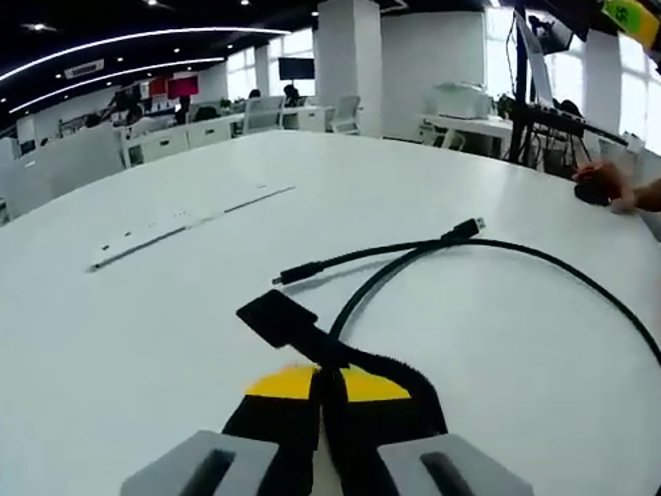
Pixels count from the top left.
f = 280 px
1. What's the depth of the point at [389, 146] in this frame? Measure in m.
Somewhere near 0.667 meters.
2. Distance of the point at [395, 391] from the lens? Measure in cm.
That's 8.3 centimeters.
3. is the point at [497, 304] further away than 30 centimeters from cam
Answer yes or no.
no
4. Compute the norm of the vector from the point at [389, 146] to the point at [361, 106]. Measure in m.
approx 3.504 meters
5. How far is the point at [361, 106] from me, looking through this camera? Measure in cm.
Close to 367.0 centimeters.
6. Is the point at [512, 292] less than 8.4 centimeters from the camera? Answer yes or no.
no
